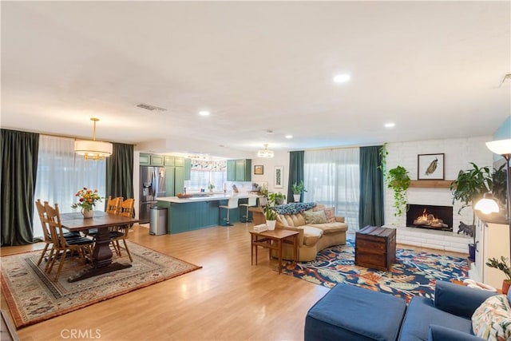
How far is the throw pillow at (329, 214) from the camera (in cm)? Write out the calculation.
Endpoints: (329, 207), (329, 222)
True size: about 35.0 cm
Size in pixels = 222 - 207 = 15 px
Focal length: about 250 px
Depth = focal length * true size / size in pixels = 250 * 35.0 / 15 = 583.3 cm
